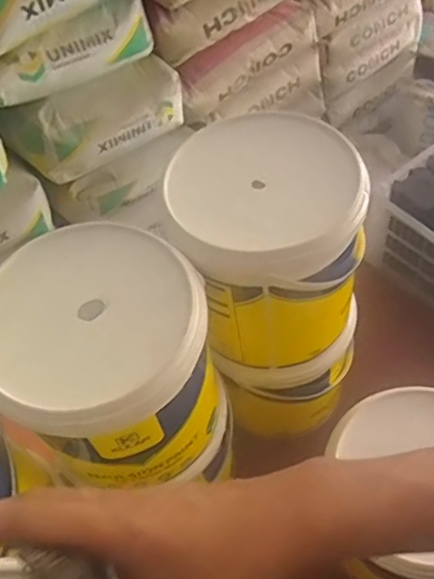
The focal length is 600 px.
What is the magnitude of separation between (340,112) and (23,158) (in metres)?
0.970

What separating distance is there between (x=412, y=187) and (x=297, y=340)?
35.3 cm

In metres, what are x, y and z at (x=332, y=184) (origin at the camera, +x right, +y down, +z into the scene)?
(0.102, -0.093, 0.537)

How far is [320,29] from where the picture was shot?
1496 mm

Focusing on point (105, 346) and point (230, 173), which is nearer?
point (105, 346)

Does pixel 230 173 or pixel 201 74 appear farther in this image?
pixel 201 74

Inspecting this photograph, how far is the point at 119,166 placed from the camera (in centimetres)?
128.8

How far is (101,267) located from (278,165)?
0.598 ft

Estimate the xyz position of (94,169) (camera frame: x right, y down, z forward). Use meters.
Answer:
(-0.239, -0.233, 1.209)

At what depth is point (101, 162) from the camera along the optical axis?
1.213 meters

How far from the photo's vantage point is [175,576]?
259mm

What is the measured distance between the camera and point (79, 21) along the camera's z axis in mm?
1099

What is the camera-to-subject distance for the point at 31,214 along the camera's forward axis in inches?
46.96

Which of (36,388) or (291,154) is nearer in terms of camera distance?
(36,388)

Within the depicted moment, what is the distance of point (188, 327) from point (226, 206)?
13.0 cm

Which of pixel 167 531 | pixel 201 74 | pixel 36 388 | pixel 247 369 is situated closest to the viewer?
pixel 167 531

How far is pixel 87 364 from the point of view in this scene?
1.490 feet

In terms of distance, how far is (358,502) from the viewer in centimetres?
27.8

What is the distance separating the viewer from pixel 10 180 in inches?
44.60

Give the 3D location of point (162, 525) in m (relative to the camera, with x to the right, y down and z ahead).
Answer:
(-0.024, 0.107, 0.265)

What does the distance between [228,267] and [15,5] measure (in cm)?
72.9

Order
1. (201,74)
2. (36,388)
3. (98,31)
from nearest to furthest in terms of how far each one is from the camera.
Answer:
(36,388), (98,31), (201,74)

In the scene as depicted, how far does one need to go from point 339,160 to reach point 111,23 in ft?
2.501
